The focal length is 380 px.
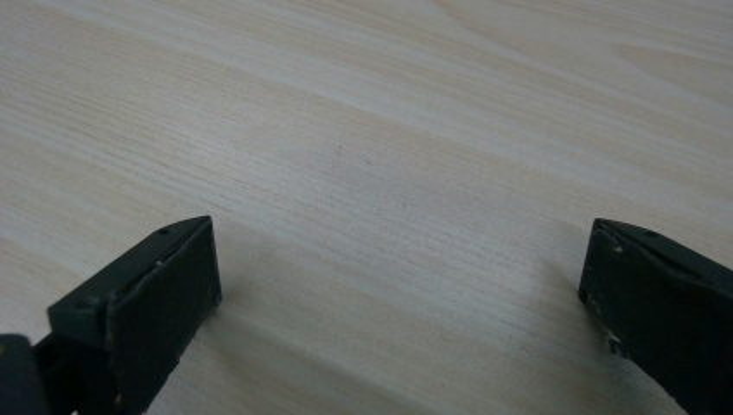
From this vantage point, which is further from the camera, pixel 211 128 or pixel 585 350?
pixel 211 128

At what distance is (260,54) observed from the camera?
138 millimetres

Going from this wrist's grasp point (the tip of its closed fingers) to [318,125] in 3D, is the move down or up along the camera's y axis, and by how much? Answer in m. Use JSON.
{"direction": "up", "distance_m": 0.033}

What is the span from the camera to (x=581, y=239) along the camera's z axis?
0.11 meters

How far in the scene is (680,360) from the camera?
0.06m

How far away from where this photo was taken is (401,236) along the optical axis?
10.6cm

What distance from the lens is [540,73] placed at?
134 millimetres

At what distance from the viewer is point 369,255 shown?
103 millimetres

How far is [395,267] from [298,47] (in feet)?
0.30

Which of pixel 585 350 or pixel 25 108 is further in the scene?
pixel 25 108

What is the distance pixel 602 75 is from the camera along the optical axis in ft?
0.44

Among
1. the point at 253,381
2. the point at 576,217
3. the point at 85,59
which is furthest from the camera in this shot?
the point at 85,59

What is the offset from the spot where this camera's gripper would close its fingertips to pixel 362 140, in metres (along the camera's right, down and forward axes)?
(-0.010, -0.028, 0.008)

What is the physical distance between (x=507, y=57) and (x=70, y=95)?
0.16 meters

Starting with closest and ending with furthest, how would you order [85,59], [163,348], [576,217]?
[163,348], [576,217], [85,59]

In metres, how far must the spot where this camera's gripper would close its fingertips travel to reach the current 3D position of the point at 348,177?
0.02

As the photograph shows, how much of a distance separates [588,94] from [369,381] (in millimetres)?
119

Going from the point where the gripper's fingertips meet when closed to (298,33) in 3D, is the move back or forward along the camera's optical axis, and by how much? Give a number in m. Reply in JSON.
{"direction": "forward", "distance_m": 0.031}

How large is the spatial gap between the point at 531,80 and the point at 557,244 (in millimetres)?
62

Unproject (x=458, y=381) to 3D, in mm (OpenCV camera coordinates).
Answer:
(22, 41, 89)

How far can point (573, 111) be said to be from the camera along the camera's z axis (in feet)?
0.42

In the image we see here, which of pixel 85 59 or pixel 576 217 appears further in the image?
pixel 85 59

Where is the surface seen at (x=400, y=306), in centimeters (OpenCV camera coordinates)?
(0.9, 2.6, 9.7)

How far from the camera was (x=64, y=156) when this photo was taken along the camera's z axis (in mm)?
118

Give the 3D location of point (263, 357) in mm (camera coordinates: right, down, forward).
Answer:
(-25, 37, 91)

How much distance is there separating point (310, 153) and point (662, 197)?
0.355ft

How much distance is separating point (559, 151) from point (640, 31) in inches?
2.83
